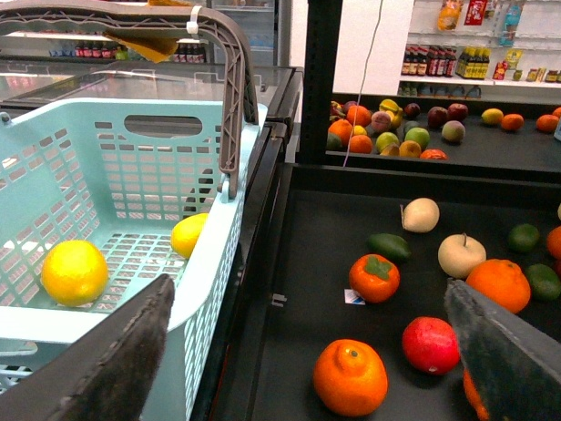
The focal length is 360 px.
Which object, point <554, 111> or the pale basket at <150, 172>, has more distance to the camera?
Answer:
point <554, 111>
How far off is point <188, 191> from whoever took this picture? In cm, please. Number only.
Answer:
51.9
Less than 31 cm from the camera: is that where point <291, 277> is? Write 1 for yes and 0 for no.
Answer:
0
